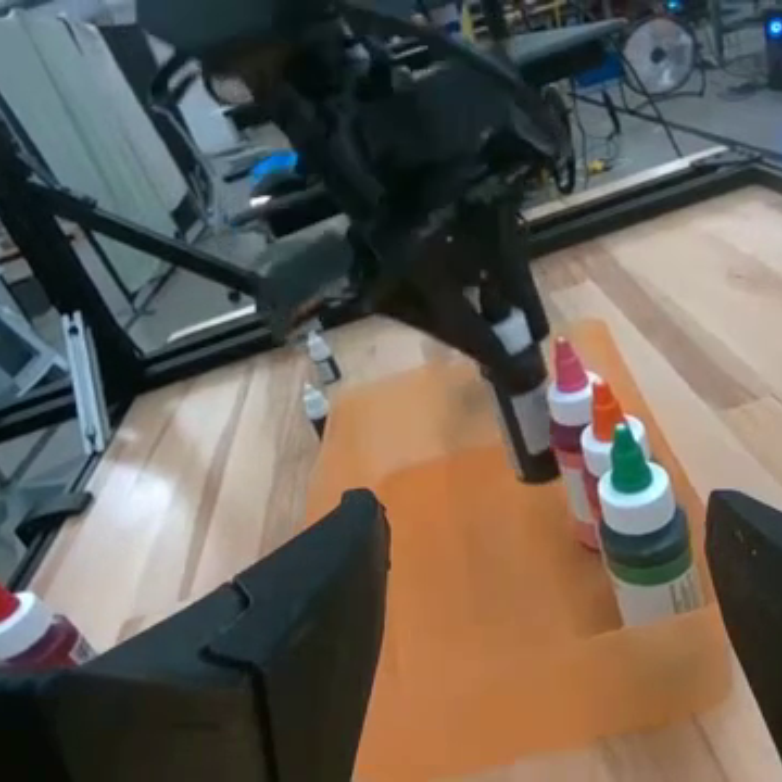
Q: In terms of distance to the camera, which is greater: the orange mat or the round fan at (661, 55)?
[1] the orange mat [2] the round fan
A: [2] the round fan
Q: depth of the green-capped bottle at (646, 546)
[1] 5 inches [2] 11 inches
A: [2] 11 inches
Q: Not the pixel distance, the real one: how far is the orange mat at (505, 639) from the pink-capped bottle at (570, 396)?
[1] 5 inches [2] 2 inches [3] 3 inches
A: [1] 5 inches
